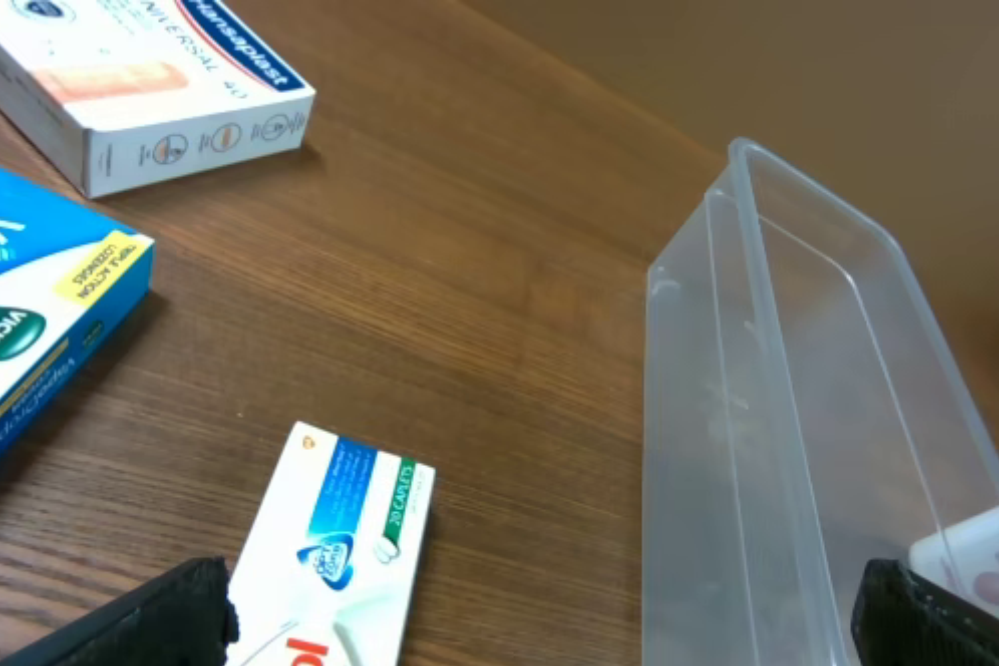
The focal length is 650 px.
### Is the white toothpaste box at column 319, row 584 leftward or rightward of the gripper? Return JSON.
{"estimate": "left"}

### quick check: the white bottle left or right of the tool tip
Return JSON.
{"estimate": "right"}

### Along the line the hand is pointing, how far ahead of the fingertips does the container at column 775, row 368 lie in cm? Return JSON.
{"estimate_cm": 14.4}

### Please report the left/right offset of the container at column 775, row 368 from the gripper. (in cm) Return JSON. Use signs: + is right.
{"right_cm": 8.4}

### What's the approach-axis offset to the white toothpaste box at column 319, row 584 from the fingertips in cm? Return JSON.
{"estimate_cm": 7.0}

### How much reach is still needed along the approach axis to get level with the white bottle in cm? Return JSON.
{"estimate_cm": 13.1}

